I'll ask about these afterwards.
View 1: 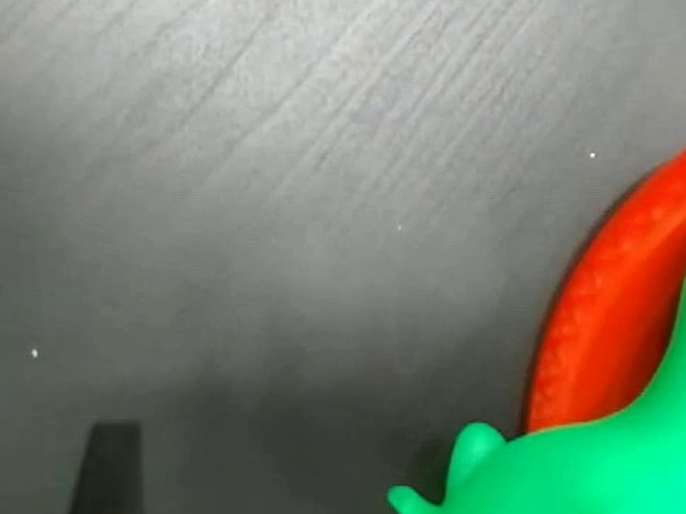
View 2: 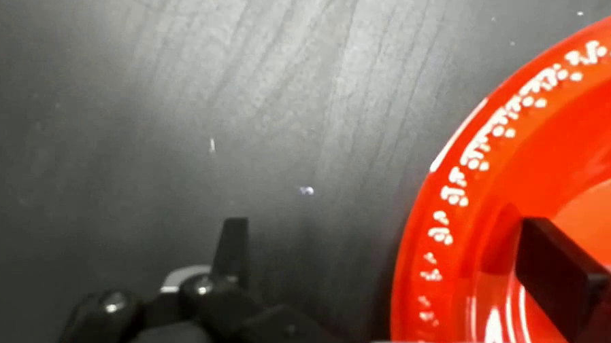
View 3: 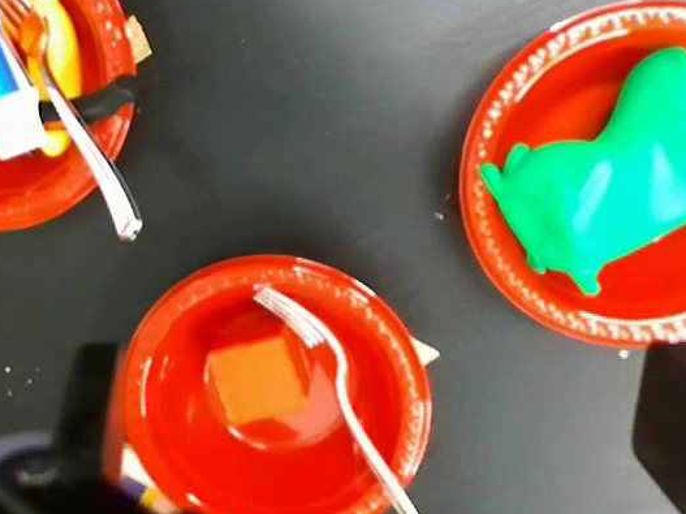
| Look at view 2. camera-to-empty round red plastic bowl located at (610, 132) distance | 6 inches |
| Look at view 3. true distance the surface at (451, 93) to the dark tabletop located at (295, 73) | 3 inches |
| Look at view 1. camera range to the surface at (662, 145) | 11 inches |
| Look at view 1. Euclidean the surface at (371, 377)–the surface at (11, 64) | 5 inches |
